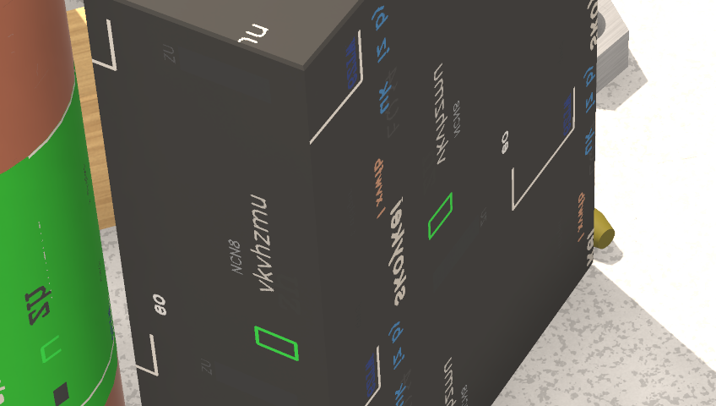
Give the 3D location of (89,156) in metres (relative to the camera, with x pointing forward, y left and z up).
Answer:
(0.969, 0.086, 0.015)

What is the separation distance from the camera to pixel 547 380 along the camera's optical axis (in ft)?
3.084

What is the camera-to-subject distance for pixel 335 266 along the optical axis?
786mm

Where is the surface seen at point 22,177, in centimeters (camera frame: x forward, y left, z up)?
(79.9, 8.8, 0.7)

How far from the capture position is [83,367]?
0.866 metres

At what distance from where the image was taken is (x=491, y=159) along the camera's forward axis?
86.1 centimetres

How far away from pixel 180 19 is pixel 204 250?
0.081 m

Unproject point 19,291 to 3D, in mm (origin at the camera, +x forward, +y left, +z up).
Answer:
(824, 92, -24)

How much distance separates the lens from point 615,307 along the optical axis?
96.0cm

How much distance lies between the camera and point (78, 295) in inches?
33.39

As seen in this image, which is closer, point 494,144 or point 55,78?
point 55,78

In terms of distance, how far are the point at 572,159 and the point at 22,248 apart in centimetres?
19.0

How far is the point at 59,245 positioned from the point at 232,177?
0.077 m

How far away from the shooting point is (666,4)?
3.474ft

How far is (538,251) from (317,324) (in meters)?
0.145

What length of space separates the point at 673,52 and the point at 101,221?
207 mm

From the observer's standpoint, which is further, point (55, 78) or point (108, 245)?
point (108, 245)

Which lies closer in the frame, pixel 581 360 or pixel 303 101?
pixel 303 101

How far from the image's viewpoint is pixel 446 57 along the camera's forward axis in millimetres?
805

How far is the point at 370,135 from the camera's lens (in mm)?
777

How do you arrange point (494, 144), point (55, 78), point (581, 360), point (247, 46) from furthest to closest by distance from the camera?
point (581, 360)
point (494, 144)
point (55, 78)
point (247, 46)

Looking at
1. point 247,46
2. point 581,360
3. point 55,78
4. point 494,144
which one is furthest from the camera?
point 581,360

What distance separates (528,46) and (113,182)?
0.131m
